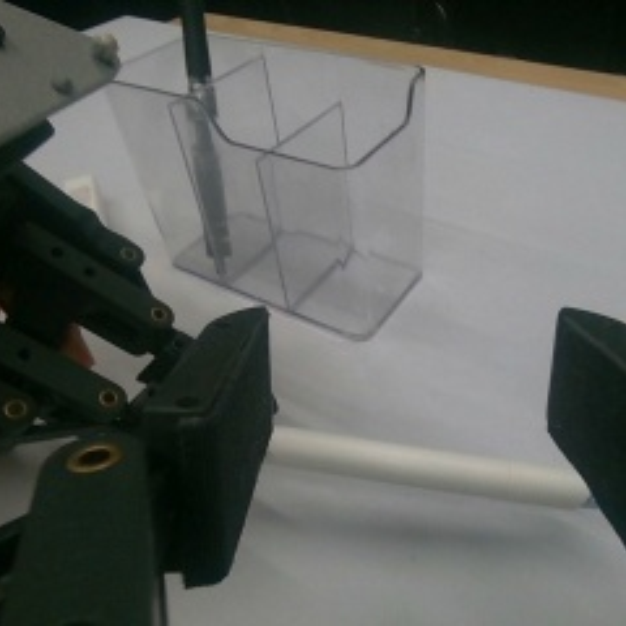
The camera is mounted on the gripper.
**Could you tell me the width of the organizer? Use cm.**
Something like 13.4 cm.

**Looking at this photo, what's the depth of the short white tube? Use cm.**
Somewhere near 17.9 cm.

